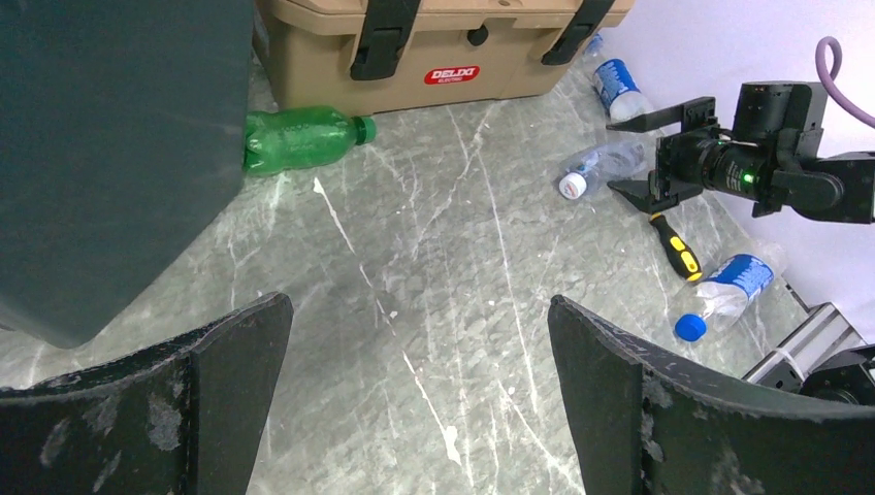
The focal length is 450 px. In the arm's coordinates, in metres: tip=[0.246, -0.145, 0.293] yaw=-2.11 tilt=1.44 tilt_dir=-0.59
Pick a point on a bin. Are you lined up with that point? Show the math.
Bin: pixel (365, 57)
Going straight down, the gripper lands at: (320, 431)
Offset right in the picture ≈ -0.018 m, after correcting for the viewing angle (in raw pixels, the point is right of the landing spot)
Offset up in the picture ≈ 0.309 m
Picture right, in the arm's axes = (cos(yaw), sin(yaw)) = (cos(-2.11), sin(-2.11)) = (-0.513, -0.858)
Picture up, in the arm's axes = (-sin(yaw), cos(yaw)) = (0.858, -0.513)
Move = offset right × picture right + offset up × picture up = -0.018 × (-0.513, -0.858) + 0.309 × (0.858, -0.513) = (0.274, -0.143) m
New position = tip + move = (0.246, -0.145) + (0.274, -0.143) = (0.520, -0.288) m
Distance to move = √(0.274² + (-0.143)²) = 0.309 m
Lined up (within 0.02 m)? 0.309 ≥ 0.02, so no
